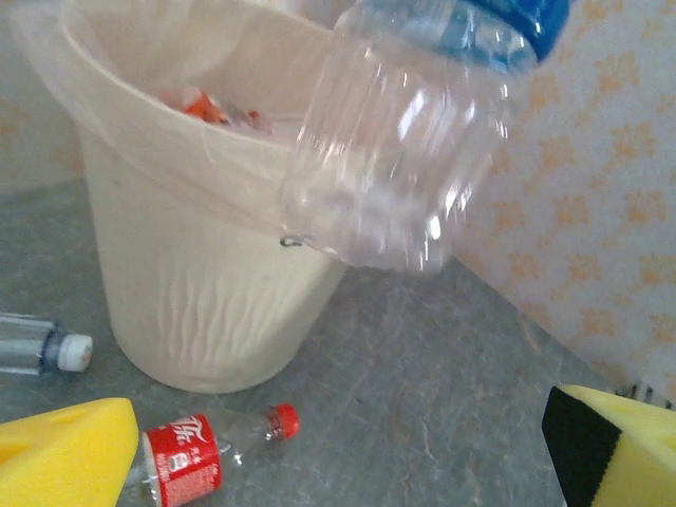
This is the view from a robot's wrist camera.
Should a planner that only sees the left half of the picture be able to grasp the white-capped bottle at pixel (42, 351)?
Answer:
yes
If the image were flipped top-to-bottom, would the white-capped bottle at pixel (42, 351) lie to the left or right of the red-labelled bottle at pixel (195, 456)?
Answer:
left
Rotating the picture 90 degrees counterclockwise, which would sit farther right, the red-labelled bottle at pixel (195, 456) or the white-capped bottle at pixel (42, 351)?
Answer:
the red-labelled bottle
